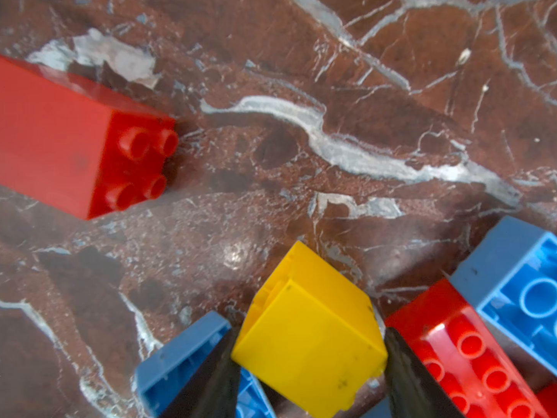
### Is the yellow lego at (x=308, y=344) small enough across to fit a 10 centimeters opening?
Yes

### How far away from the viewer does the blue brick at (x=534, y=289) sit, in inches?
About 3.4 inches

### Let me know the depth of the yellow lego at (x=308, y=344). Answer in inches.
About 3.1 inches

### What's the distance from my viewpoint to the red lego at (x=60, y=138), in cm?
About 7.0 centimeters

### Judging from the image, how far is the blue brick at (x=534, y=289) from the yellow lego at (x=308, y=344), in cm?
About 7.7 centimeters

